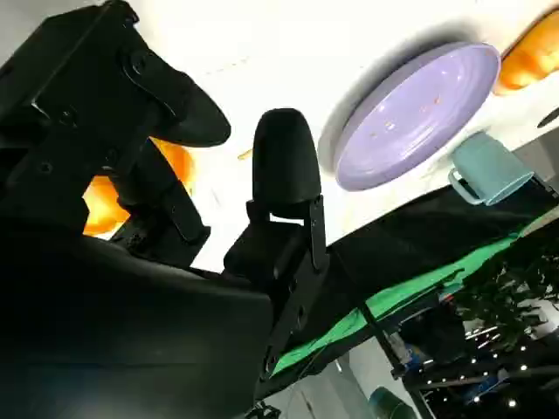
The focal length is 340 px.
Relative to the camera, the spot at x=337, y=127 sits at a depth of 33.0 centimeters.
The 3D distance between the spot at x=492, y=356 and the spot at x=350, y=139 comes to 610.0 centimeters.
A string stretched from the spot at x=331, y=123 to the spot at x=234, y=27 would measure 14.6 centimeters.
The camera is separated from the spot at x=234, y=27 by 19.7 centimeters.
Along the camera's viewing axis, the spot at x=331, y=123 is 32.1 centimeters out.
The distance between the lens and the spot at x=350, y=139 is 31.2 centimeters.
